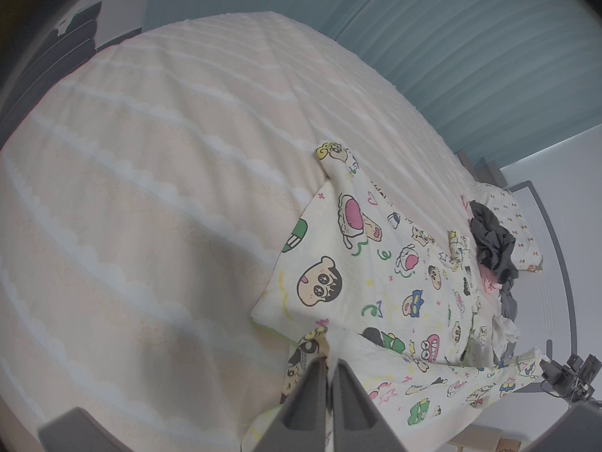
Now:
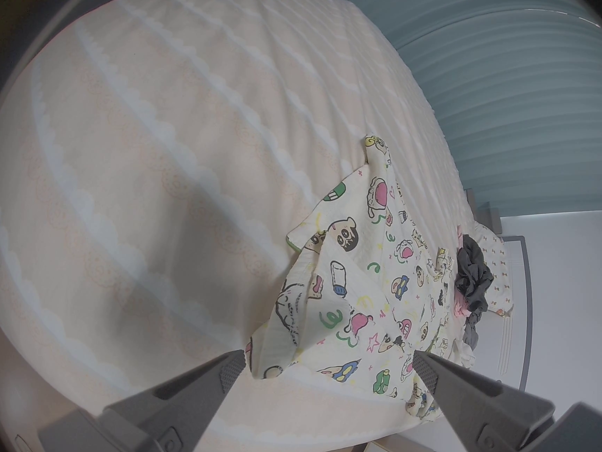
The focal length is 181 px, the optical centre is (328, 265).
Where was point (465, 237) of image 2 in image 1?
[472, 204]
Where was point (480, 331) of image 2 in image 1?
[517, 296]
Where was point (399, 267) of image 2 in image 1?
[406, 283]
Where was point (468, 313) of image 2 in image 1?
[500, 286]
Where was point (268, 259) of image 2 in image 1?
[235, 353]
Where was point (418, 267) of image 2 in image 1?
[430, 268]
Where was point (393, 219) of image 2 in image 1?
[382, 231]
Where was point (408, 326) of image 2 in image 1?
[436, 342]
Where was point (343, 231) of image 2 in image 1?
[321, 276]
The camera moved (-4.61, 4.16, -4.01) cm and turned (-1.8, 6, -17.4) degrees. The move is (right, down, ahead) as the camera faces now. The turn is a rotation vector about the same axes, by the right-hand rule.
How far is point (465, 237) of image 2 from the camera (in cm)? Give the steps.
Match in image 1: (472, 204)
Lens distortion: too large to triangulate
Depth by eye ≈ 80.4 cm
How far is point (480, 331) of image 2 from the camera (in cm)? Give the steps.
Match in image 1: (517, 296)
Lens distortion: too large to triangulate
Depth by eye ≈ 100.4 cm
